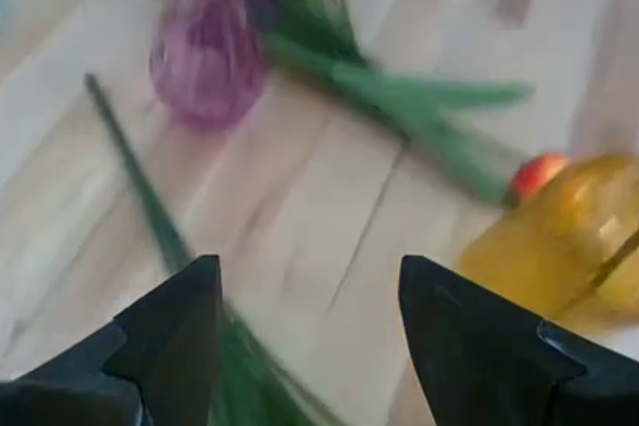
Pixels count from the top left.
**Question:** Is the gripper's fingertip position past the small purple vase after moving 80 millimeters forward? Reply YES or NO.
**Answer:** NO

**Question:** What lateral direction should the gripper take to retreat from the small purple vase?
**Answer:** right

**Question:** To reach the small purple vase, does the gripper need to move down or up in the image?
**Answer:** up

